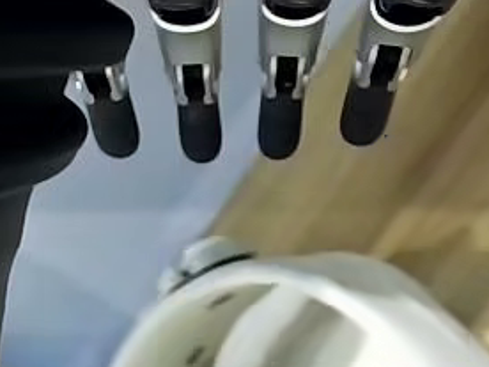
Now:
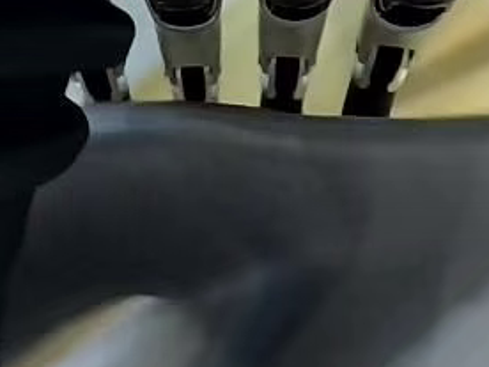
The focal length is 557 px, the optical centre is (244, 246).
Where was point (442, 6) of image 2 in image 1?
on the gripper
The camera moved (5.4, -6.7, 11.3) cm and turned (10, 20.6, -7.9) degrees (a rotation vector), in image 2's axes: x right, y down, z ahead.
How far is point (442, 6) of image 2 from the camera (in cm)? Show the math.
Match in image 1: it moves with the camera, so can't triangulate
Depth ≈ 10.2 cm
